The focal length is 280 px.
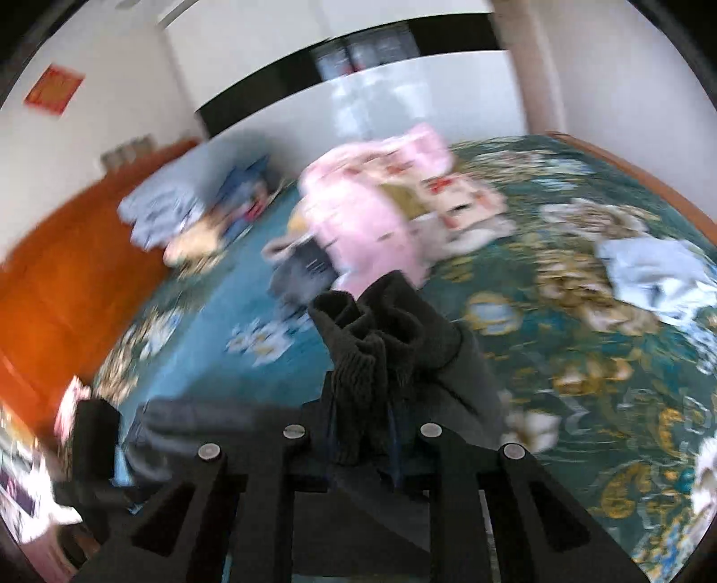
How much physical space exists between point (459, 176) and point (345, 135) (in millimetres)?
1298

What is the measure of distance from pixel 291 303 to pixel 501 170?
732 mm

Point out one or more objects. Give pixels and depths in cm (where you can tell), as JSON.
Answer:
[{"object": "dark grey garment", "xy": [381, 332]}, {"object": "bed", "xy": [559, 340], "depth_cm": 26.3}, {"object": "orange wooden headboard", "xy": [67, 278]}]

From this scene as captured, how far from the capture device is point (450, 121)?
1.300 meters

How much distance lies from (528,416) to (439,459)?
22.5cm

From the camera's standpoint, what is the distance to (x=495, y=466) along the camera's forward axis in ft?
0.203

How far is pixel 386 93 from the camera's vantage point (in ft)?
4.086

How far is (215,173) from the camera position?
85.1cm

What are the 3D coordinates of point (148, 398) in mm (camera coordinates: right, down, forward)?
(-483, 211, 474)

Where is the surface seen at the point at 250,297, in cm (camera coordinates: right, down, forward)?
(-25.2, -2.3, 61.4)

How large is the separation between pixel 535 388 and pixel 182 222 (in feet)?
3.690

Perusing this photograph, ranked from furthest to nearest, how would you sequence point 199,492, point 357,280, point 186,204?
point 186,204, point 357,280, point 199,492

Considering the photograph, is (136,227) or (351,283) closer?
(351,283)

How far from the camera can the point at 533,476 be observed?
2.06 inches

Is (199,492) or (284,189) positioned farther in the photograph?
(284,189)

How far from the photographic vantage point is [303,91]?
1269 mm

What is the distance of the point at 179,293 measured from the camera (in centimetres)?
87.8

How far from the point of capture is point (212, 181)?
83.8cm
